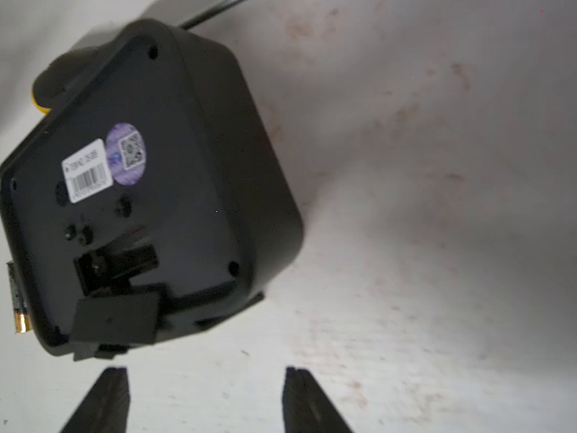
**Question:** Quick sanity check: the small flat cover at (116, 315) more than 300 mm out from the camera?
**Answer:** nope

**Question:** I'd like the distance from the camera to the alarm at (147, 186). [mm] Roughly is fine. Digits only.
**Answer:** 130

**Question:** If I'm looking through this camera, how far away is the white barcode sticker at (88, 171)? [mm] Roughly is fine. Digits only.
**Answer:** 144

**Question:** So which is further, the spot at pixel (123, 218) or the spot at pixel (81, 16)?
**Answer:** spot at pixel (81, 16)

